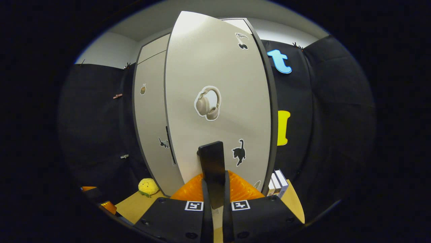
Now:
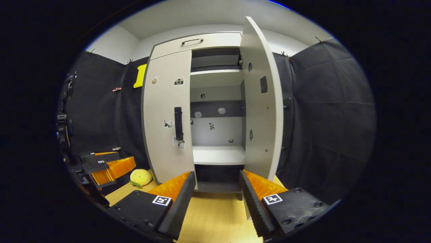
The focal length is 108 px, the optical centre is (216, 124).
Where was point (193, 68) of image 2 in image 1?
hidden
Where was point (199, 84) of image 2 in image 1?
hidden
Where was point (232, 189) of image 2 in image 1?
hidden
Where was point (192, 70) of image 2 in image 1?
hidden
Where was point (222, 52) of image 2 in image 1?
hidden
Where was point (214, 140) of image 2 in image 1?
hidden
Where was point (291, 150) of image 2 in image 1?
[308, 152]
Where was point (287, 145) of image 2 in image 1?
[304, 147]
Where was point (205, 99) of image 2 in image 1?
hidden
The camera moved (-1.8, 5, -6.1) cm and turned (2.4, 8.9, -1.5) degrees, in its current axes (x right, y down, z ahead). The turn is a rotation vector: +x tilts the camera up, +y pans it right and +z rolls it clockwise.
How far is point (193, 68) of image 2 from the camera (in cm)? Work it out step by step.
Match in image 1: hidden, so can't triangulate
Depth ≈ 67.2 cm
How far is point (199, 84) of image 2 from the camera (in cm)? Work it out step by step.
Match in image 1: hidden, so can't triangulate
Depth ≈ 60.3 cm
